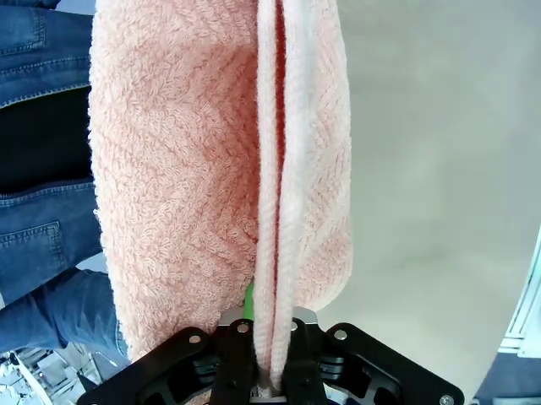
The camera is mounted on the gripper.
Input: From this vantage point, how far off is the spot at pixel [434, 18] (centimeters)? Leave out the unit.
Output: 35
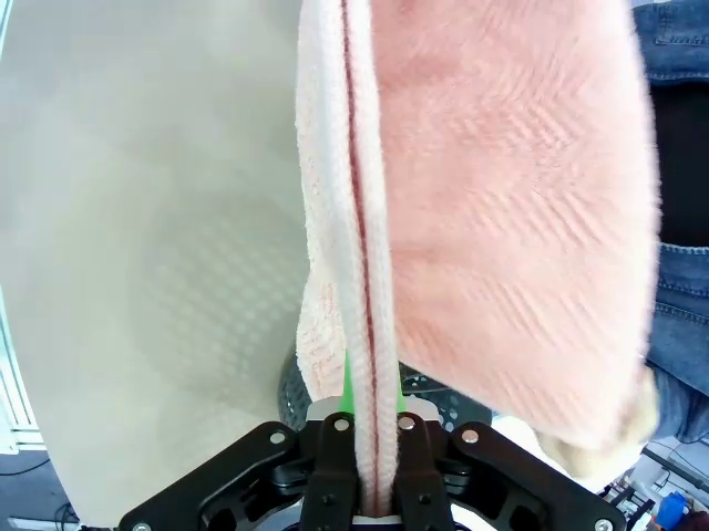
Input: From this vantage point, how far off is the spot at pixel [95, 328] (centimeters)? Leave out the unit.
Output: 42
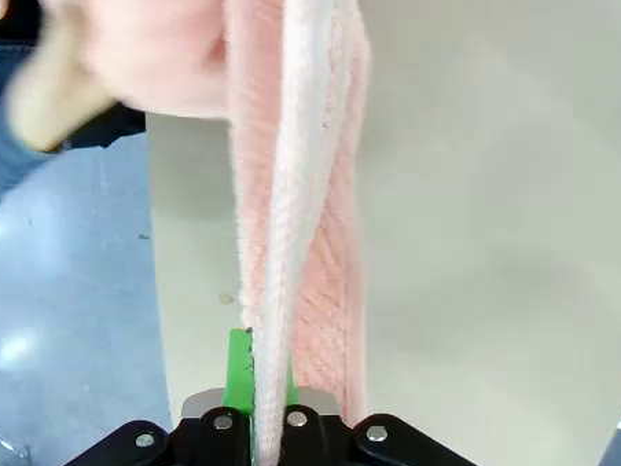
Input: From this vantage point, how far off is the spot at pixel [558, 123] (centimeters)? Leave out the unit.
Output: 41
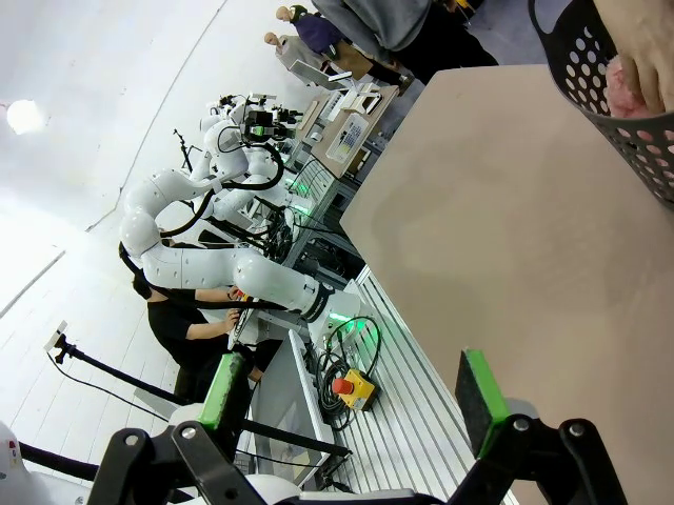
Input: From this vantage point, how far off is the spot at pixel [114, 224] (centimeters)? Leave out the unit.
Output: 353
